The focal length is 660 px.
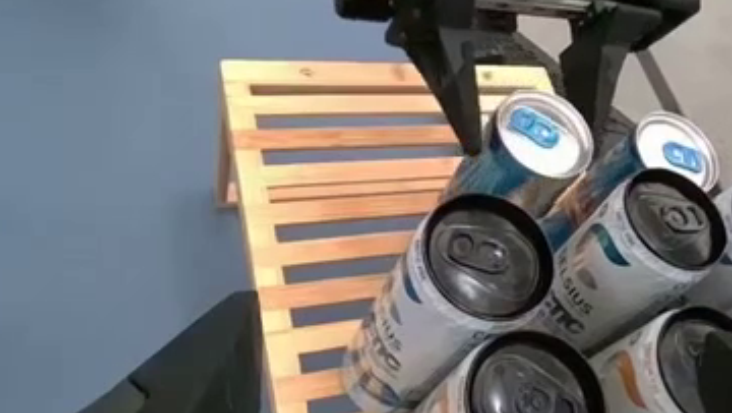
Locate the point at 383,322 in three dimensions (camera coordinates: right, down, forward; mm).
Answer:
(8, 51, 286)

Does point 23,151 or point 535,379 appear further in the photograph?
point 23,151

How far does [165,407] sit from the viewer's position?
2.75 inches

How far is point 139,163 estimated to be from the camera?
0.59 meters

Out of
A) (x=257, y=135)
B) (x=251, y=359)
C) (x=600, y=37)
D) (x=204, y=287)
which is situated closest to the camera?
(x=251, y=359)

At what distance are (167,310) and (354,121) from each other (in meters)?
0.21

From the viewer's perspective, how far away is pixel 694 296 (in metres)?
0.29

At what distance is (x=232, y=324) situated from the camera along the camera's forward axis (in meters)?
0.09

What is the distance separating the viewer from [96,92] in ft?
2.01

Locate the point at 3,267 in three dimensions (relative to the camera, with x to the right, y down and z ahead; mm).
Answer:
(-263, 46, 522)

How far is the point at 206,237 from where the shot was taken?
57.1 centimetres

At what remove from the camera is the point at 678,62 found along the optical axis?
7.144 ft

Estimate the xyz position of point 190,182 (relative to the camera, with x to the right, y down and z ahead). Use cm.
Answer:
(-14.7, -2.0, 59.3)

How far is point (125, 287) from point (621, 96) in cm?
182.6

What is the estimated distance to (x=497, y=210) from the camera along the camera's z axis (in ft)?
0.84

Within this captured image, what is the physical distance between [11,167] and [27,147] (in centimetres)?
2.2

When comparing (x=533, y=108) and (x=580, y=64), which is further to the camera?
(x=580, y=64)

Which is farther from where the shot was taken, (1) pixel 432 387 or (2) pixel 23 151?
(2) pixel 23 151

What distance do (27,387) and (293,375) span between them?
232 millimetres

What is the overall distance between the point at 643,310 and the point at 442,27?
16.0 centimetres

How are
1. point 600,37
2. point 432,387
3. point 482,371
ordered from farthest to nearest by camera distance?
1. point 600,37
2. point 432,387
3. point 482,371

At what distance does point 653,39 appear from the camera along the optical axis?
0.36 m

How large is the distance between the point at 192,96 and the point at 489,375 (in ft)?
1.59
